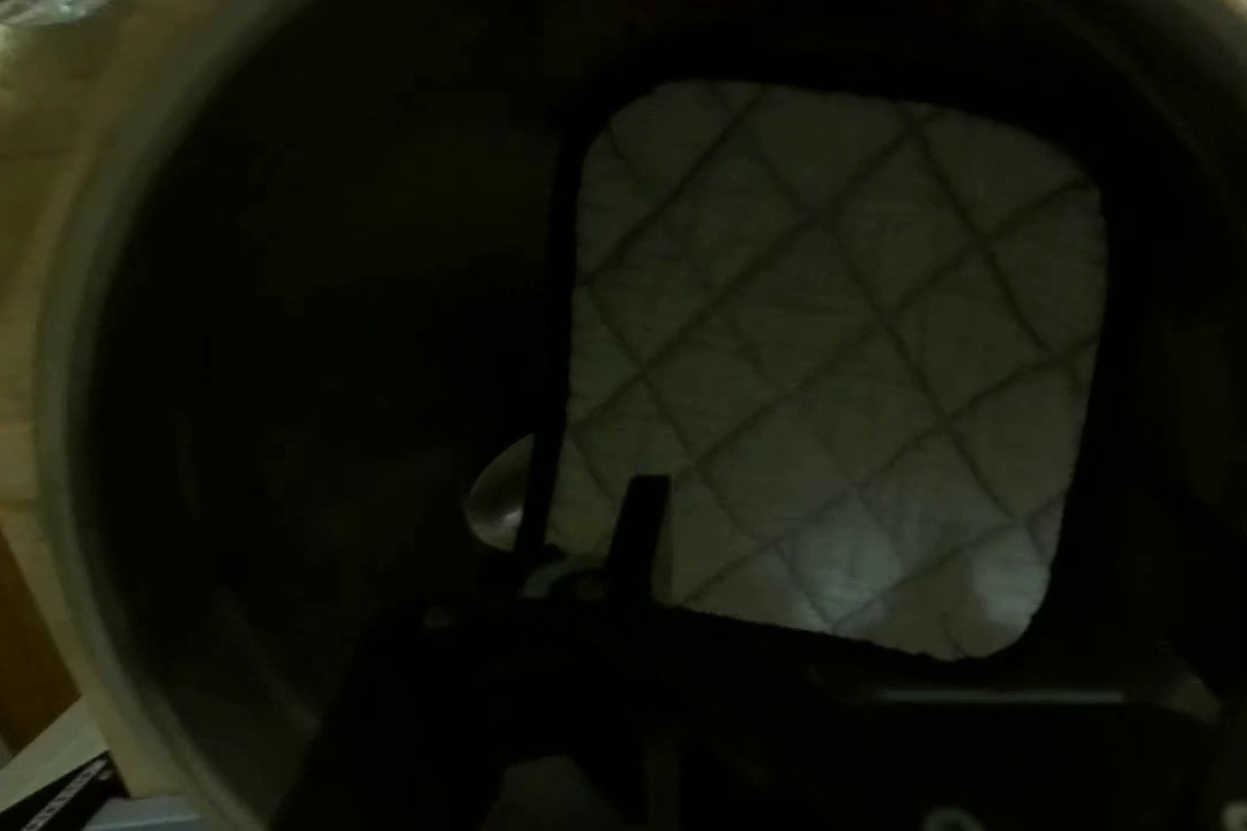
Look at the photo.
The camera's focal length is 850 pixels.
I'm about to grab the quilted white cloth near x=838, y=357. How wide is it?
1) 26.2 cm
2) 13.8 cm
2) 13.8 cm
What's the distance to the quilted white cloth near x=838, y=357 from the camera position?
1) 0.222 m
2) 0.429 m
1) 0.222 m
